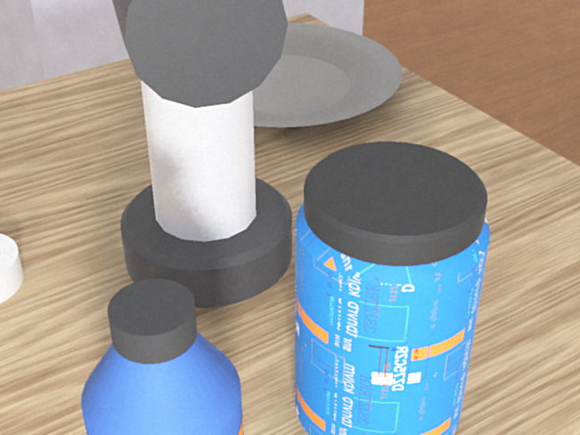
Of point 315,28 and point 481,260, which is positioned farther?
point 315,28

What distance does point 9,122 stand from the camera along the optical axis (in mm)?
685

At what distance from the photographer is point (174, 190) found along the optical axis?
0.481 meters

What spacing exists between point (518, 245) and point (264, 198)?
6.51 inches

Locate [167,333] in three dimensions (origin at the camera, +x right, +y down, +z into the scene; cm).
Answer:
(-4.1, 3.9, 28.6)

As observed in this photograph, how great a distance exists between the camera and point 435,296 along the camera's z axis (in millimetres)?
346

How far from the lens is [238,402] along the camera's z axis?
0.316 meters

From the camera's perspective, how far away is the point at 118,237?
559 millimetres

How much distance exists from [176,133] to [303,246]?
131mm

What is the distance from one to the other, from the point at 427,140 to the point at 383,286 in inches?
13.39

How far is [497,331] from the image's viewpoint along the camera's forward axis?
1.597 ft

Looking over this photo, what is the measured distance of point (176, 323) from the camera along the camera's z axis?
28.9cm

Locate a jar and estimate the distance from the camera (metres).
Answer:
[387, 289], 0.341 metres

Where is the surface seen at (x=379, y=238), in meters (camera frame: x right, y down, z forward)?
(0.034, 0.008, 0.332)

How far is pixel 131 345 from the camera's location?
0.945ft

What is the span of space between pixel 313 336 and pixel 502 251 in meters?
0.212

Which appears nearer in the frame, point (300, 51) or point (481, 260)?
point (481, 260)
